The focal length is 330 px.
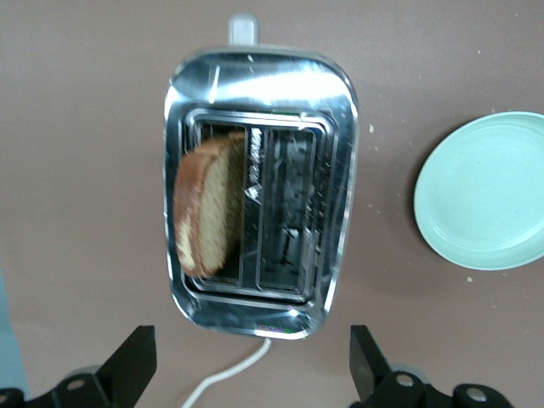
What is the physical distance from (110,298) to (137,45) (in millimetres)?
383

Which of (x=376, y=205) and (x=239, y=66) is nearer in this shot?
(x=239, y=66)

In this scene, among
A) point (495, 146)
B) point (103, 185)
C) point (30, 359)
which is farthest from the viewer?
point (30, 359)

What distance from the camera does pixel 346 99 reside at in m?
0.236

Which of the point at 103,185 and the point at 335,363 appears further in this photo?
the point at 335,363

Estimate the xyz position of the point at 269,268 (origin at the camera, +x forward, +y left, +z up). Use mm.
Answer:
(290, 5, -53)

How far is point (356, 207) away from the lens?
444 millimetres

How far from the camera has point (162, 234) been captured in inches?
19.07

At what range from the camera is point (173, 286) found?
11.56 inches

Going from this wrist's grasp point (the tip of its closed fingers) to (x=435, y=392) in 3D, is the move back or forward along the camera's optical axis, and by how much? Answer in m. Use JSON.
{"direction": "back", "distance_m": 0.058}

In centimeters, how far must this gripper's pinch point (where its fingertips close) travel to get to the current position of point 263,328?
14.6

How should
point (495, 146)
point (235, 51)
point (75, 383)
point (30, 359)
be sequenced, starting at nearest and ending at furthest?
point (75, 383) → point (235, 51) → point (495, 146) → point (30, 359)

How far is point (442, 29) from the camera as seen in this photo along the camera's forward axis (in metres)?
0.373

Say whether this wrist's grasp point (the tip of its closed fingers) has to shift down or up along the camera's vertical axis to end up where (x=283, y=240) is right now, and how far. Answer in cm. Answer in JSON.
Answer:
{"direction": "up", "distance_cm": 3.4}

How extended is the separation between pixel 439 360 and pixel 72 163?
2.033 ft

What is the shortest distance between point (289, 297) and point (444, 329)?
32.3 cm

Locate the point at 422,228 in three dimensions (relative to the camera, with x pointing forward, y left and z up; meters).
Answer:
(0.421, -0.190, -0.026)

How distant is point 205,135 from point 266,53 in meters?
0.077

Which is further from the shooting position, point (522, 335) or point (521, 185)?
point (522, 335)

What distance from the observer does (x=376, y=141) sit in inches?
16.38

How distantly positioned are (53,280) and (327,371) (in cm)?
46.9

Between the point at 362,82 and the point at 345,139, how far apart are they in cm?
19.2

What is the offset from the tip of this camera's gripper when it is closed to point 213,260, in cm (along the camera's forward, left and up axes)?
(10.2, 3.9, 2.0)

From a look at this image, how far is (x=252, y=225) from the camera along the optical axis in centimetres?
27.4

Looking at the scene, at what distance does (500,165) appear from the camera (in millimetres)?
401

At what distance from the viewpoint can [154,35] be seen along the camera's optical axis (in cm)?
40.6

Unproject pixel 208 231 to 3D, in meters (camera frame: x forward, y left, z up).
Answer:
(0.249, 0.050, -0.018)
